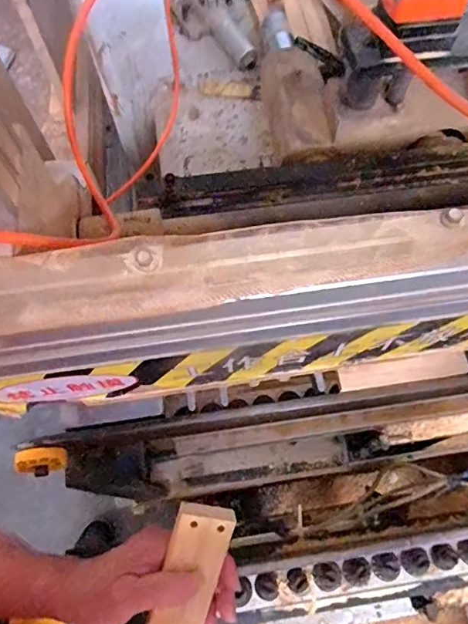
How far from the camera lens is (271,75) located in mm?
593

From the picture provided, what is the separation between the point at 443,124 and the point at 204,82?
40.8cm

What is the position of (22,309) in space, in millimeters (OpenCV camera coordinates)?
(-107, -1, 243)

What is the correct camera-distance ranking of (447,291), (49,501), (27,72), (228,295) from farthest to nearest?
1. (49,501)
2. (27,72)
3. (447,291)
4. (228,295)

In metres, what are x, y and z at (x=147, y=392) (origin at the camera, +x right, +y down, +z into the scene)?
(-0.070, 0.064, 0.385)

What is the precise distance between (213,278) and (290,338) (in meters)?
0.098

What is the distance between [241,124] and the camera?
0.748 m

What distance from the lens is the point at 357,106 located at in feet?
1.673

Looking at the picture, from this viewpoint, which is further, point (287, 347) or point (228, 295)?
point (287, 347)

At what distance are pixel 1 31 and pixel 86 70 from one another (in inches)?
16.65

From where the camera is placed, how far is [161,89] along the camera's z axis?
79.7 centimetres

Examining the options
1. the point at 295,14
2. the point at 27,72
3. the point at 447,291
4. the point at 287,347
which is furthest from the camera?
the point at 27,72

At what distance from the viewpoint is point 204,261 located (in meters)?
0.247

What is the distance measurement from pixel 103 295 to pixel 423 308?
0.201 m

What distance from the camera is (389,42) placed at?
11.07 inches

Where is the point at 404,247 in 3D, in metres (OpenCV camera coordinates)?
(0.091, -0.034, 0.251)

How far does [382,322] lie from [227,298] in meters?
0.127

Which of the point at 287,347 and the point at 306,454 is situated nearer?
the point at 287,347

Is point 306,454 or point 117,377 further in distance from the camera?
point 306,454

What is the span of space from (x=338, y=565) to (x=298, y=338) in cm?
31.7

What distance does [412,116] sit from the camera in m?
0.519

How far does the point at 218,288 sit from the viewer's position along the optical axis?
0.800 ft

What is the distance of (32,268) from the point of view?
247 millimetres
